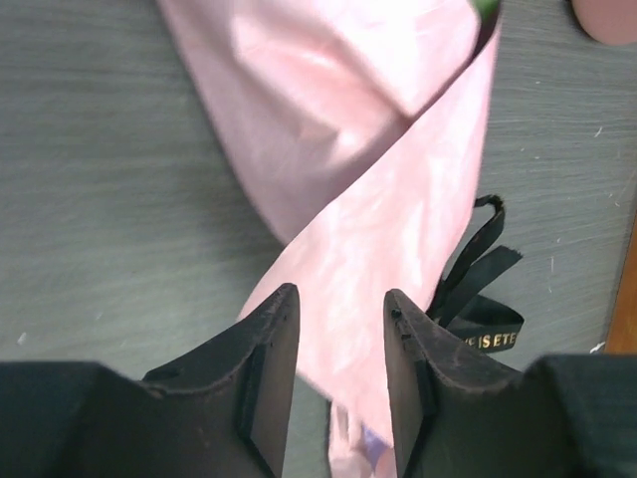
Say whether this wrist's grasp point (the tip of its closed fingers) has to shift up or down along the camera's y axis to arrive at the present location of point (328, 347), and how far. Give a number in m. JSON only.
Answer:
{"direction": "down", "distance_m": 0.033}

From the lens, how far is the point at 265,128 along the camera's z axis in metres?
0.215

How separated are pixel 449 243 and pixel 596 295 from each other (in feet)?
1.096

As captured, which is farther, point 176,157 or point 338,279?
point 176,157

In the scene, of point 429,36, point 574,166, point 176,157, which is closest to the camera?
point 429,36

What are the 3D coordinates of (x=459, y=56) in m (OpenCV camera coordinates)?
(0.069, -0.089, 0.204)

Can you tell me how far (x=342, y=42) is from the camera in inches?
7.10

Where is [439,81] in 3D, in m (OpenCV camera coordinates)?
(0.058, -0.076, 0.203)

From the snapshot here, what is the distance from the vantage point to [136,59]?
233 mm

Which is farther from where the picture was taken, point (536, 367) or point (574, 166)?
point (574, 166)

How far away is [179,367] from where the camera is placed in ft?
0.255

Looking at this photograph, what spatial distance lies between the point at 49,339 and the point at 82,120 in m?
0.119

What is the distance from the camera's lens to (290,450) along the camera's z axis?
32.4 centimetres

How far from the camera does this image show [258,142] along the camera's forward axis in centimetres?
22.2

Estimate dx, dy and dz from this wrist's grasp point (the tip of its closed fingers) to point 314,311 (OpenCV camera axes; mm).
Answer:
(-9, 14, 48)

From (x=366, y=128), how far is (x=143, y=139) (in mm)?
125

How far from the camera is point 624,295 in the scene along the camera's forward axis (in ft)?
1.517

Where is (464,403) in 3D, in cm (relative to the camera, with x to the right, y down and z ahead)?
(1.5, 1.7, 4.4)

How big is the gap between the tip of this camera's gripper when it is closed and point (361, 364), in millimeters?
83

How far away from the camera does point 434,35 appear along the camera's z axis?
195 millimetres

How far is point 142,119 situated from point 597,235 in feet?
1.438

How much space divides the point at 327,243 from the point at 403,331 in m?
0.097

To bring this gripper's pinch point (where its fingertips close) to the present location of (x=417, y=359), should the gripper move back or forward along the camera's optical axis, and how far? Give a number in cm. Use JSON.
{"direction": "back", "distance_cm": 6.9}

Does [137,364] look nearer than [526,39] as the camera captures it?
Yes

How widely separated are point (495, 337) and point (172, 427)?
0.362m

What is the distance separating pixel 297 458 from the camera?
32.8cm

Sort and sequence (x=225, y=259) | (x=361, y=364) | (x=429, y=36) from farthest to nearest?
(x=225, y=259), (x=361, y=364), (x=429, y=36)
